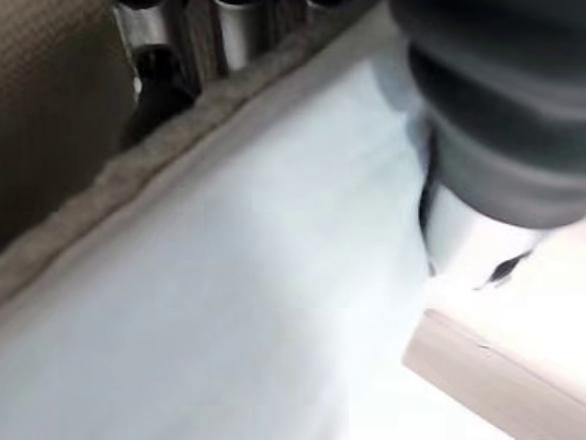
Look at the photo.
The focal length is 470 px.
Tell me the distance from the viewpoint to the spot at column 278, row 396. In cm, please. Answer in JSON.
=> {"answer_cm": 14.1}
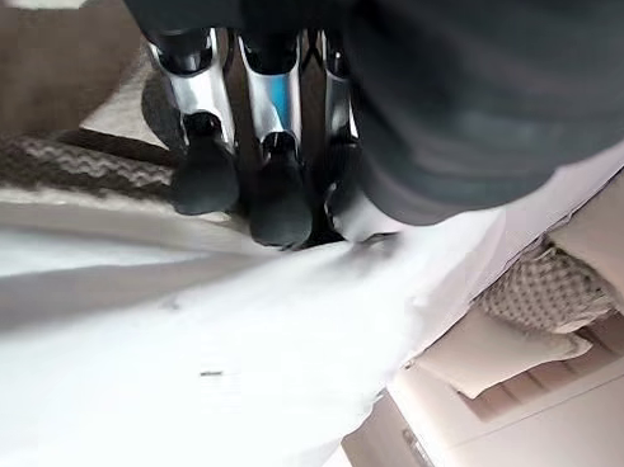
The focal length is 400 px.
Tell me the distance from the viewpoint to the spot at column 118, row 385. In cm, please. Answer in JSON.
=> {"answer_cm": 15.9}
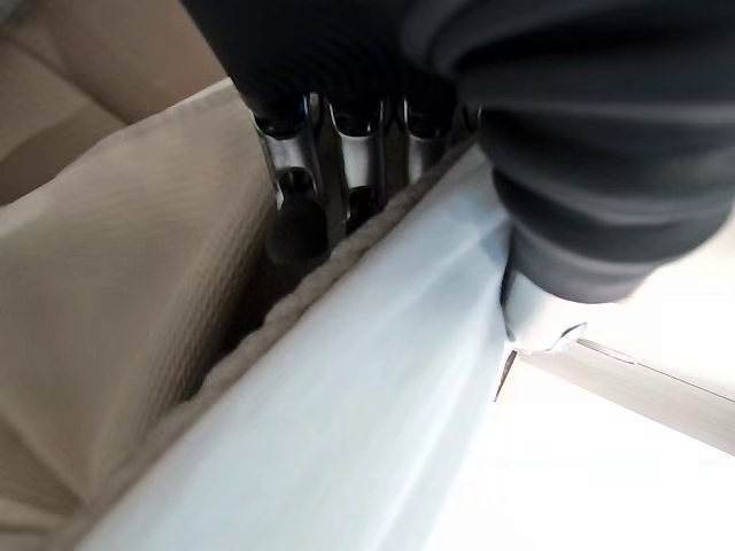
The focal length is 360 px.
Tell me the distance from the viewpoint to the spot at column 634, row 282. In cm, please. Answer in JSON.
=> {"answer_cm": 11.0}
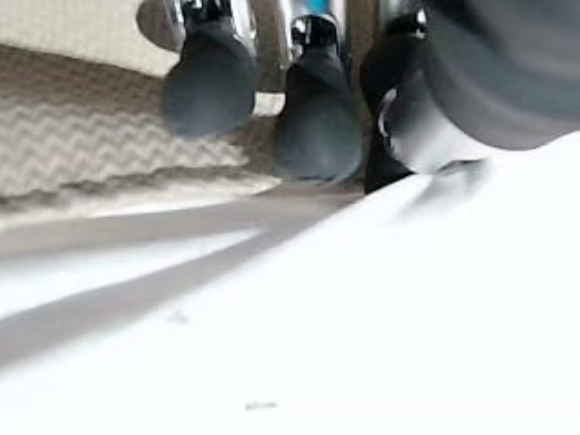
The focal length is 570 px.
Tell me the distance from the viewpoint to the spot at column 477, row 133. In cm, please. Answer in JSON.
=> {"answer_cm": 11.3}
